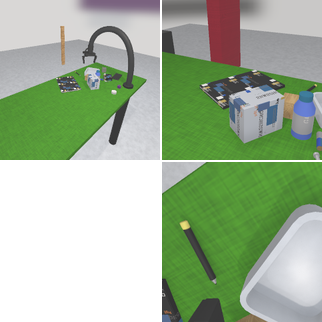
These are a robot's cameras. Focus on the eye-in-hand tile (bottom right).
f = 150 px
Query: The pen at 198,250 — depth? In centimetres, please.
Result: approx. 22.1 cm
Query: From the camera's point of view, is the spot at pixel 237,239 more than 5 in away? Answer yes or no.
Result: yes
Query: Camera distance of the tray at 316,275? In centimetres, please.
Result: approx. 20.0 cm
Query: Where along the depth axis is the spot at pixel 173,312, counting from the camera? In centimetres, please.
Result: approx. 28.6 cm
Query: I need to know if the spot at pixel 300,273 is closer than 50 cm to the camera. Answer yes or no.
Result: yes
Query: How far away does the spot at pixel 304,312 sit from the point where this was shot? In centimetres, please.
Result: approx. 23.4 cm
